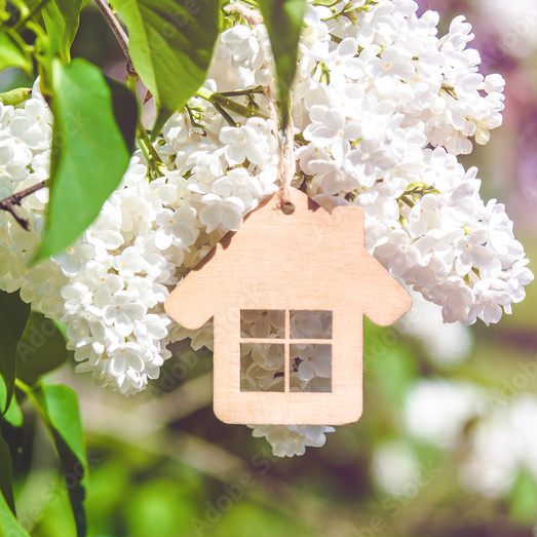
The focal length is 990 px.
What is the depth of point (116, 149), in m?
0.30
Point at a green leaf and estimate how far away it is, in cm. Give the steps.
Location: (79, 154)
Edge pixels: (63, 251), (87, 62)
Apparent size = √((87 - 63)² + (251 - 62)²) = 191 px
Physical size ≈ 5.6 cm
Distance = focal length × physical size / apparent size = 990 × 5.6 / 191 = 29.0 cm
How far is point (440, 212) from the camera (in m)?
0.36
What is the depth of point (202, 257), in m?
0.37
